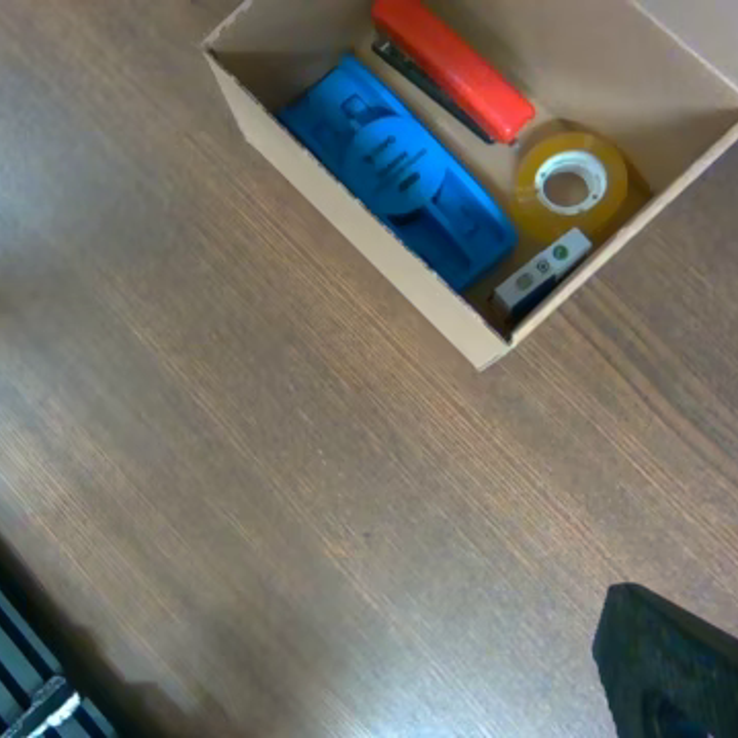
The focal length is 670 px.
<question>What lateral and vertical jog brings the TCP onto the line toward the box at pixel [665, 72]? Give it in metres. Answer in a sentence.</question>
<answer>Move 0.162m right and 0.068m up.</answer>
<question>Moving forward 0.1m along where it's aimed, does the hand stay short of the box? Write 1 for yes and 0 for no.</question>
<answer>1</answer>
